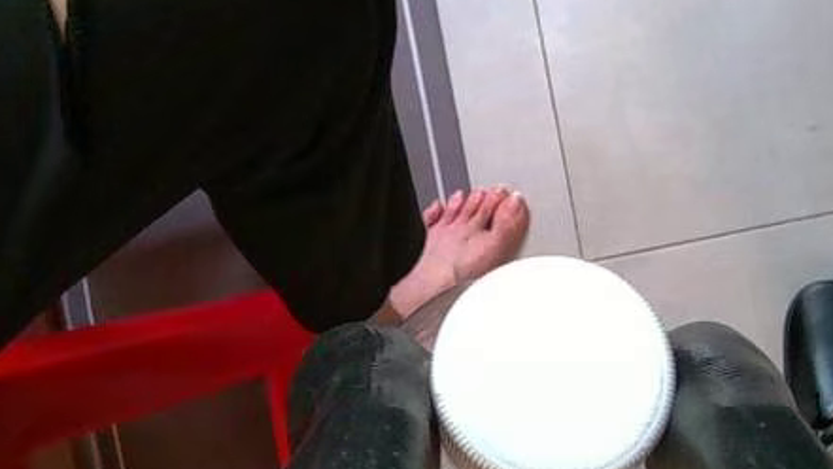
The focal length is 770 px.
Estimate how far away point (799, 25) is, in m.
0.613
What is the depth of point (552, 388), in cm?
8.5
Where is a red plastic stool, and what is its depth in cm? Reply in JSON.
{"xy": [57, 386], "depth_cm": 40.7}
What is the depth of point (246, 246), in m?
0.370
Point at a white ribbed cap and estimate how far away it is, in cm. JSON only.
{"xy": [552, 360], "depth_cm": 8.6}
